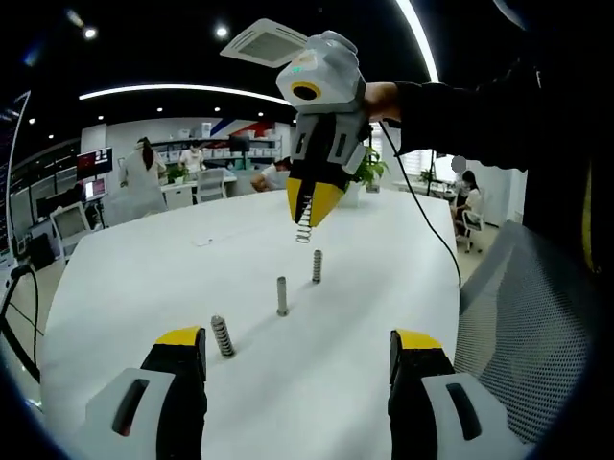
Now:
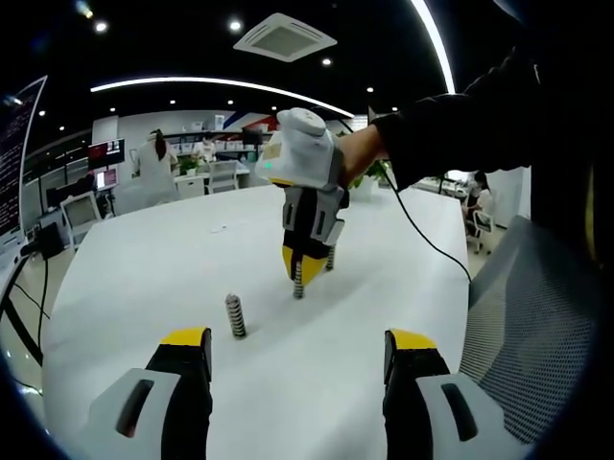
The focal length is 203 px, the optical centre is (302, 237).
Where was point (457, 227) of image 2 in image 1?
[446, 228]
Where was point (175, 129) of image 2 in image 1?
[162, 137]
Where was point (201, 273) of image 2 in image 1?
[190, 288]
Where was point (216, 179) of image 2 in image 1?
[204, 187]
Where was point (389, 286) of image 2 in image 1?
[378, 294]
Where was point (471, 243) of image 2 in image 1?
[461, 243]
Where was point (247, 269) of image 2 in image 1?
[236, 283]
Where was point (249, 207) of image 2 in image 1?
[237, 217]
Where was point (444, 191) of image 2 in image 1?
[433, 192]
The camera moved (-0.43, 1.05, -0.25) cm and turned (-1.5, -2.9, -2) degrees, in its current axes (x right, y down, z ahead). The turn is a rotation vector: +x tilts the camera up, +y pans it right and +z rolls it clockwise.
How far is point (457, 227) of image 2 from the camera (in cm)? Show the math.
Match in image 1: (446, 228)
Lens distortion: too large to triangulate
Depth ≈ 62.5 cm
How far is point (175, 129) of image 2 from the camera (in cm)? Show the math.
Match in image 1: (162, 137)
Lens distortion: too large to triangulate
Depth ≈ 410.6 cm
